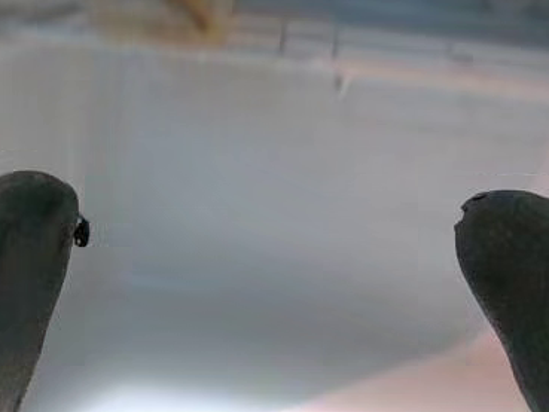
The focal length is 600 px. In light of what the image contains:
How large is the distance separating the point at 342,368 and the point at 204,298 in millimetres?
99

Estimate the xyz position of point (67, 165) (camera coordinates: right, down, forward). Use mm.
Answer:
(-124, -24, 347)

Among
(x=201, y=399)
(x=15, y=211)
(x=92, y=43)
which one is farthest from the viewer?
(x=201, y=399)

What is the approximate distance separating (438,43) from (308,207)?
12.2cm

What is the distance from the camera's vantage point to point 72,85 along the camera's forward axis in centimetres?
32.9

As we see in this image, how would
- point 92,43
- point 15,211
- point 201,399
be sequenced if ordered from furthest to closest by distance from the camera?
1. point 201,399
2. point 92,43
3. point 15,211

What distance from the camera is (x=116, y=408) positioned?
12.27 inches

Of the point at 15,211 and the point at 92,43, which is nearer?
the point at 15,211

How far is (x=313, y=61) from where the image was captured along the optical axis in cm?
27.0

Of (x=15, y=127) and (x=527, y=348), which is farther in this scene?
(x=15, y=127)

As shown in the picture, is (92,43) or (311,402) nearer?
(92,43)

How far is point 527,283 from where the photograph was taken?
0.09 meters

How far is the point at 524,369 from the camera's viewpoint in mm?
89

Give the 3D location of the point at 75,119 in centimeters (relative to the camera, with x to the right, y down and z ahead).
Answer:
(-11.7, -5.0, 33.7)

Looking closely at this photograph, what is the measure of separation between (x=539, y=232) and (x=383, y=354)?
0.31 m

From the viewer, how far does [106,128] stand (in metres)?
0.35

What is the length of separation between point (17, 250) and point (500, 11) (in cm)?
44.8

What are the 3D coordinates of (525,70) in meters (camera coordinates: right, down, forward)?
(0.127, -0.069, 0.308)

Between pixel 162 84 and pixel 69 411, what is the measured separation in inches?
7.17

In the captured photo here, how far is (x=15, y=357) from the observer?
76mm

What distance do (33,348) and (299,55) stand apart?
0.21m

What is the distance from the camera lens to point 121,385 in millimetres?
325

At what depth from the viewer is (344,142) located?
13.83 inches
